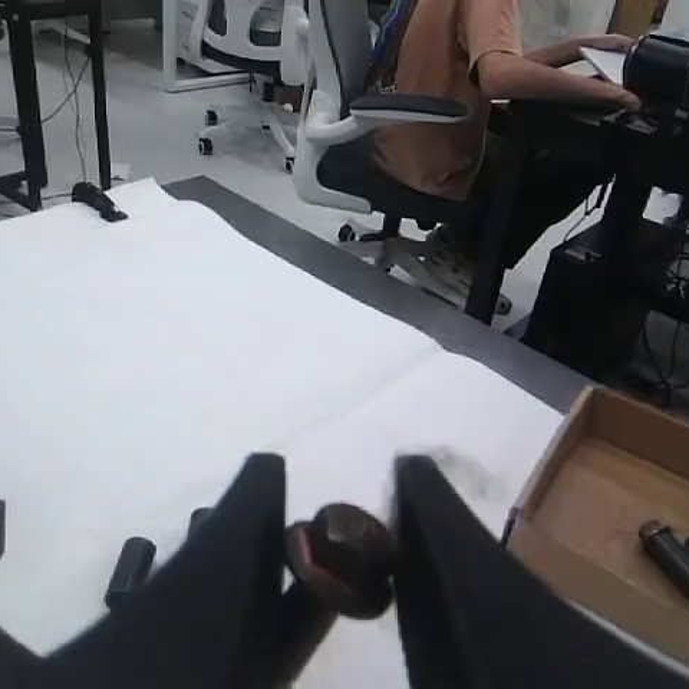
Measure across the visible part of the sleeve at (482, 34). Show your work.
Real span ≈ 10.7 cm
Opposite edges: (462, 36), (518, 32)
Span in pixels = √((518 - 462)² + (36 - 32)²) = 56 px
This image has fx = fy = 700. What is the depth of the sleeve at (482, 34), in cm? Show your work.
Depth = focal length · real span / span in pixels = 700 · 10.7 / 56 = 133.7 cm
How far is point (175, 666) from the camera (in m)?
0.062
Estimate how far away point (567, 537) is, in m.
0.438
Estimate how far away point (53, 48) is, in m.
3.282
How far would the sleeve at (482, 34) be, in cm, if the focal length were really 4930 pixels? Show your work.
Depth = focal length · real span / span in pixels = 4930 · 10.7 / 56 = 942.0 cm
